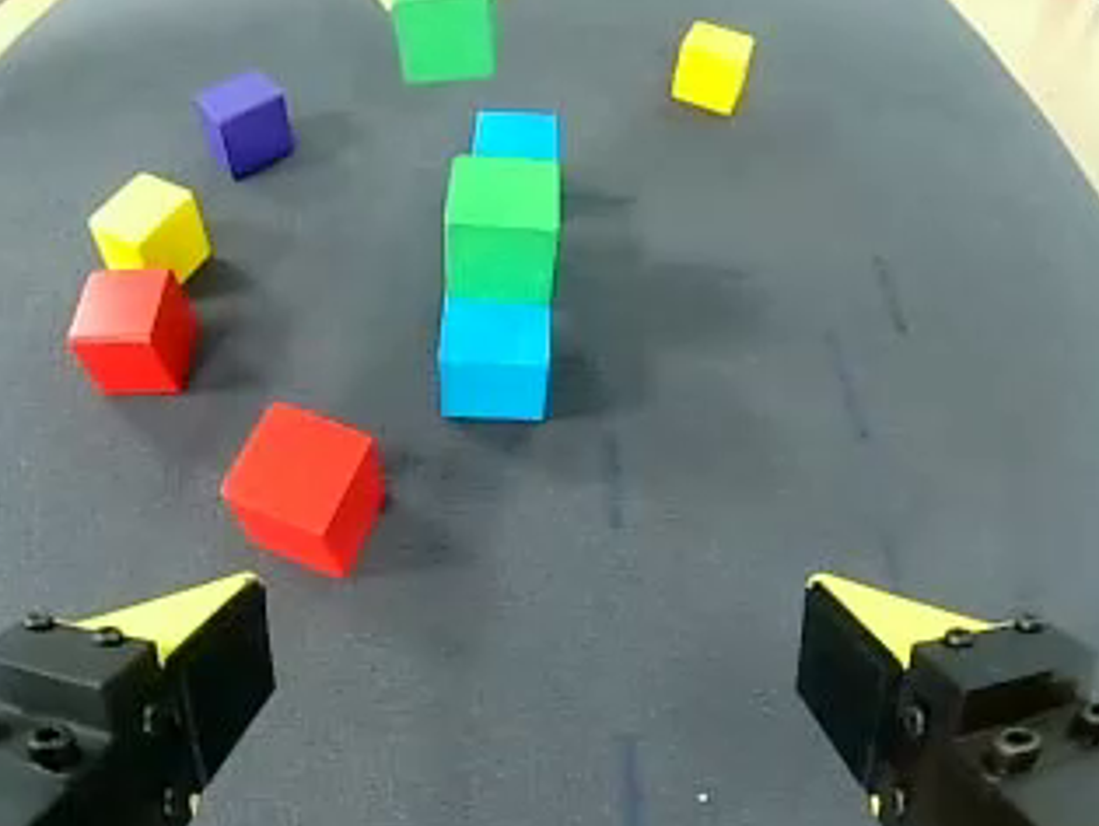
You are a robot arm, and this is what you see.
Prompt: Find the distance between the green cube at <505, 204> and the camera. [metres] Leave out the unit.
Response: 0.192

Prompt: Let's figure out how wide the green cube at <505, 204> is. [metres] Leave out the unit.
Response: 0.029

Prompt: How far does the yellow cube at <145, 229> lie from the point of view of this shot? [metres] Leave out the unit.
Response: 0.218

